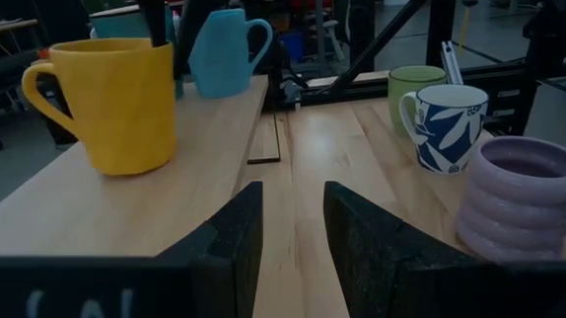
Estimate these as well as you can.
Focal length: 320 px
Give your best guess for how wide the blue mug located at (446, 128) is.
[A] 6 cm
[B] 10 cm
[B]

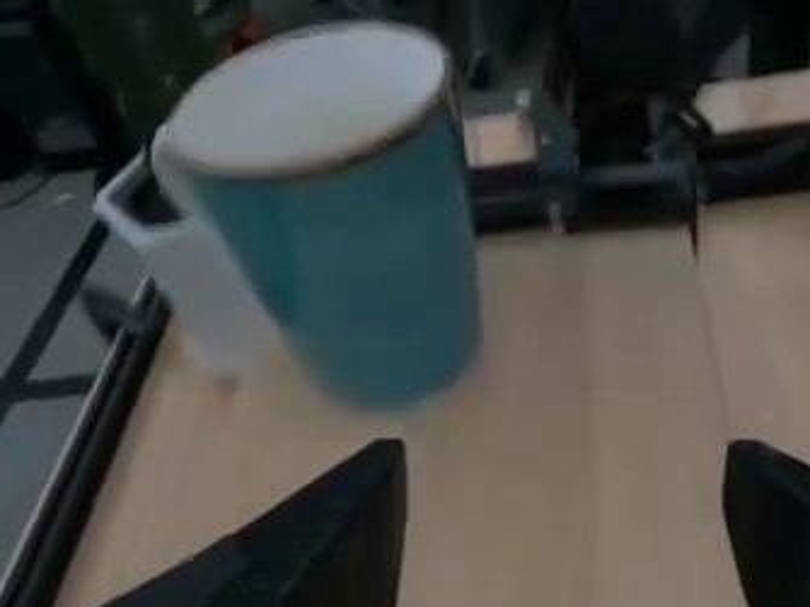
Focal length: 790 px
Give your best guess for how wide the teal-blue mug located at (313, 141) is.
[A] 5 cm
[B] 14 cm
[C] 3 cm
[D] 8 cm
[D]

